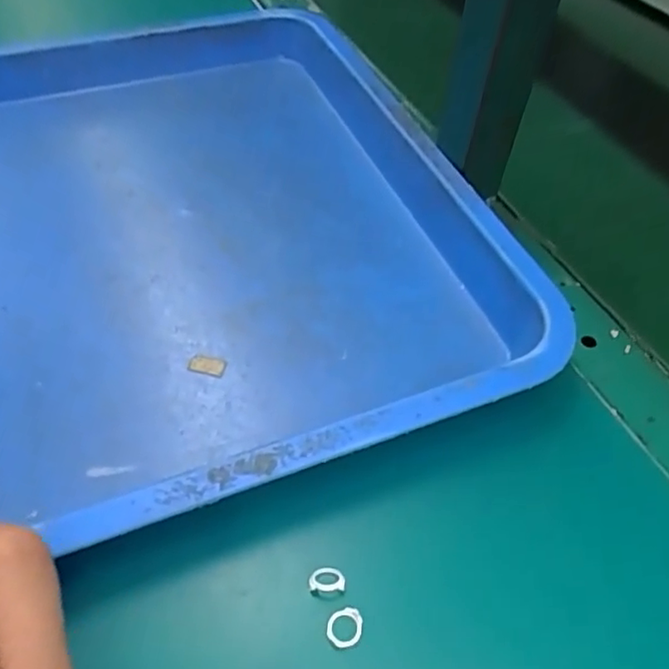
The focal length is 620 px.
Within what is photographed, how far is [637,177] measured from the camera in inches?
17.49

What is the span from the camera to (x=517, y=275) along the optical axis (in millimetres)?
351

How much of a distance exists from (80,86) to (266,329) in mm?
320

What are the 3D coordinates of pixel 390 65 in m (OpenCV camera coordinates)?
(0.073, -0.351, 0.813)

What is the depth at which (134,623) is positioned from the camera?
1.086ft

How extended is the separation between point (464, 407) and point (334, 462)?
0.07 m

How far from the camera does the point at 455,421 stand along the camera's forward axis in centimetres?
30.1

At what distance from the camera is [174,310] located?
0.37 m

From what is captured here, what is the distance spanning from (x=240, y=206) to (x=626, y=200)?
27.4 centimetres

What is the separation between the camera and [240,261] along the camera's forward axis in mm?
400

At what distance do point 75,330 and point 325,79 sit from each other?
0.33 m

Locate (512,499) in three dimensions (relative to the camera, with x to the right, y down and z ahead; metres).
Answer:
(0.095, 0.088, 0.332)

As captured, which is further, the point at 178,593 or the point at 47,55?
the point at 47,55

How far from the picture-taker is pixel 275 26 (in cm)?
58.0

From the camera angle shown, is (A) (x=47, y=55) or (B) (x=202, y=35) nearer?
(A) (x=47, y=55)

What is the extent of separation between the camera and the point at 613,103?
0.65 m

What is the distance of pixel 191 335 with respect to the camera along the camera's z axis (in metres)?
0.36

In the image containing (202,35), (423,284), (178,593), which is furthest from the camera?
(202,35)

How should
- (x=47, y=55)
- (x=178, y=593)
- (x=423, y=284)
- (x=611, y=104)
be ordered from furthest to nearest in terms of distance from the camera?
1. (x=611, y=104)
2. (x=47, y=55)
3. (x=423, y=284)
4. (x=178, y=593)

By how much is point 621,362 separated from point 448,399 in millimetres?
130

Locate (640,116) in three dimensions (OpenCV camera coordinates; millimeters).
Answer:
(325, -232, 661)

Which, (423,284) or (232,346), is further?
(423,284)

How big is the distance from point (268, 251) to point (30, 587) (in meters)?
0.30
